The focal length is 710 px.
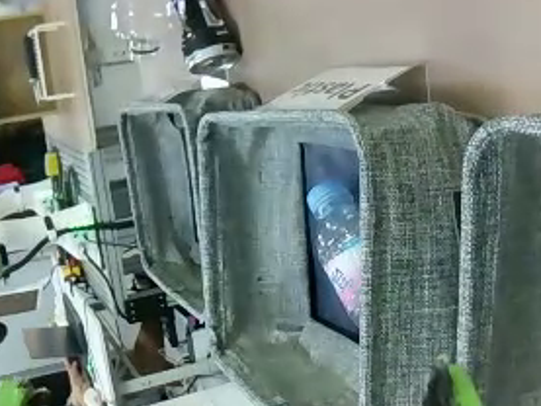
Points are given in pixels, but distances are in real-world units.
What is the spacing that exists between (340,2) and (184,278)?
1.495 feet

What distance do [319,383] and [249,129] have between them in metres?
0.221

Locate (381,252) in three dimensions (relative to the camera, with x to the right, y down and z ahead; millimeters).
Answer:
(58, 26, 362)

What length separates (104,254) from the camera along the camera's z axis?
7.252 ft

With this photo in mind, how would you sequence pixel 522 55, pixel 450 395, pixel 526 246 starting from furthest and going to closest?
pixel 522 55 > pixel 526 246 > pixel 450 395

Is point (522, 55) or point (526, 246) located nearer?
point (526, 246)

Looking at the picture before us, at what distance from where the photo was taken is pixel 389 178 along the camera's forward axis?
0.360 m

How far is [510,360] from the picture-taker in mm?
347

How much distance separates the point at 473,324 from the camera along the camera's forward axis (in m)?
0.320

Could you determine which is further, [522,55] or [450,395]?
[522,55]

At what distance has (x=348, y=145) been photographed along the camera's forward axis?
53.5 centimetres

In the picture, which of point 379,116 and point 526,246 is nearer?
point 526,246

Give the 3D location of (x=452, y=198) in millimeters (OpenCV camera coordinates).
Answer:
(98, -3, 375)

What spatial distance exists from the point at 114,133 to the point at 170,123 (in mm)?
1398

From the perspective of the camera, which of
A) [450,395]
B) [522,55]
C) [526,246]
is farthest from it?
[522,55]

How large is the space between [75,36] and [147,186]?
4.453 feet

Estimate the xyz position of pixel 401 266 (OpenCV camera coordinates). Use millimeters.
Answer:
(69, 33, 367)

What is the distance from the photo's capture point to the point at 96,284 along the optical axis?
2.331 metres

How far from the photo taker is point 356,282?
48.5 cm

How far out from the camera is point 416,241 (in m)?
0.368

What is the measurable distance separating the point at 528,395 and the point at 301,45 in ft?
1.141

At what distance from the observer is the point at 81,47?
6.916ft

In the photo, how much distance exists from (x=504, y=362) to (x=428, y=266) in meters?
0.065
